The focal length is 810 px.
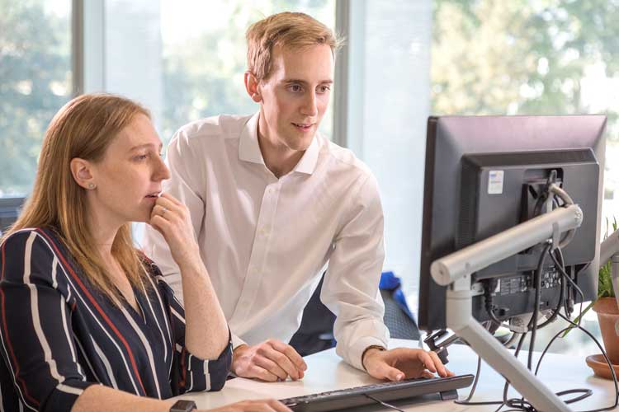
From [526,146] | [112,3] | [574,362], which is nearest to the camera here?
[526,146]

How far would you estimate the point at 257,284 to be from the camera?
2256 mm

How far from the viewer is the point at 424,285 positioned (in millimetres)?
1362

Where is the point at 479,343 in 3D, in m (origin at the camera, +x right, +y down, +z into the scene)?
(0.27, 0.22, 1.28)

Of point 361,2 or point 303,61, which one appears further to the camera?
point 361,2

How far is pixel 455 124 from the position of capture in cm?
139

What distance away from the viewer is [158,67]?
4.03 metres

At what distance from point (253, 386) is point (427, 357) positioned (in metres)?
0.37

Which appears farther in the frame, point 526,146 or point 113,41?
point 113,41

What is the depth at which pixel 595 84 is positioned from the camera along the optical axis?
3.64 metres

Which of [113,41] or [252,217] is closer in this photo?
[252,217]

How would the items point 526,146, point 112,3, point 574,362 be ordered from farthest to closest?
point 112,3
point 574,362
point 526,146

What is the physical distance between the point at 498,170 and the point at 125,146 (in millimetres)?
705

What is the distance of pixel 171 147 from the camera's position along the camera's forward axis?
234 cm

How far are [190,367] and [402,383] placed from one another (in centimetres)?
43

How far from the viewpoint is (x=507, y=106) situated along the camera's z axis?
3.85m

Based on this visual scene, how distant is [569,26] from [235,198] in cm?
212

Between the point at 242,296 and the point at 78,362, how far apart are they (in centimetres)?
83

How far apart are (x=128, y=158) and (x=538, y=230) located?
78 centimetres

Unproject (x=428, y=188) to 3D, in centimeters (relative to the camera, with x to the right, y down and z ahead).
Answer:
(20, -3, 135)

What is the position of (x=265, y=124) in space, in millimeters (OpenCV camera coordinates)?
(-125, -230, 2301)

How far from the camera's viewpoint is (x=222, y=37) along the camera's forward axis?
4.14m

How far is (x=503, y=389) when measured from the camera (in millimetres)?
1731
